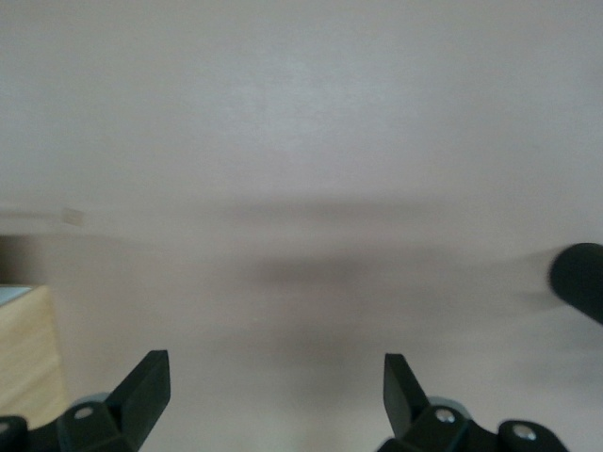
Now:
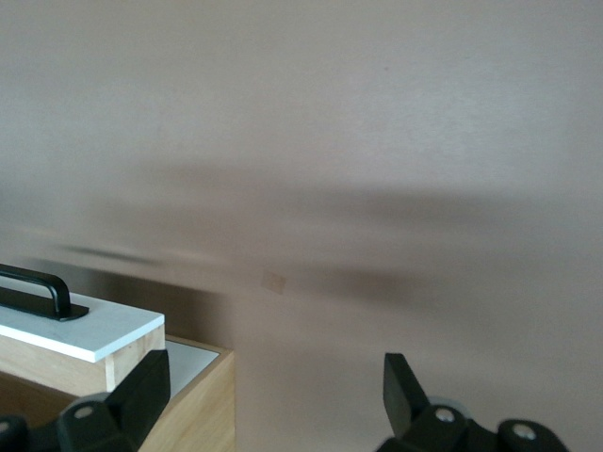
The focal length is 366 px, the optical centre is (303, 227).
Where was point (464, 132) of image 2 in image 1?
[197, 87]
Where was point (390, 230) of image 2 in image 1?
[158, 163]
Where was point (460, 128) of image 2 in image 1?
[194, 84]
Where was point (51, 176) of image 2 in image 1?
out of view
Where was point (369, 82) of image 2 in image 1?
[125, 50]
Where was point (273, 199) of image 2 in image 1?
[62, 147]
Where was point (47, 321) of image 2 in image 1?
out of view
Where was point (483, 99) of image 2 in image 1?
[206, 63]
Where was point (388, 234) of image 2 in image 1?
[157, 166]
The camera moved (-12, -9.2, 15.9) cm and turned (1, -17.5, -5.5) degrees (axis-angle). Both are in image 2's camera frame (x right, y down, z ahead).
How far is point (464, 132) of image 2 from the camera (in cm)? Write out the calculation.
Same point in image 1: (197, 87)
Lens distortion: small
Without the rotation = (197, 87) rotated by (-1, 17.5, 5.5) degrees = (325, 95)
Parallax in x = 325 - 464 = -139 px
Pixels from centre = 325 - 303 = 22 px
Depth = (focal length * move right - pixels from centre * move ahead) / parallax = (366 * (-12) - 22 * 15.9) / (-139) = (-4392 - 349.8) / (-139) = -4741.8 / (-139) = 34.1 cm
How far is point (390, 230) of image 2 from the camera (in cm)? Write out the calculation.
Same point in image 1: (158, 163)
Lens distortion: small
Without the rotation = (158, 163) rotated by (-1, 17.5, 5.5) degrees = (283, 166)
Parallax in x = 283 - 390 = -107 px
Pixels from centre = 283 - 303 = -20 px
Depth = (focal length * move right - pixels from centre * move ahead) / parallax = (366 * (-12) - (-20) * 15.9) / (-107) = (-4392 - (-318)) / (-107) = -4074 / (-107) = 38.1 cm
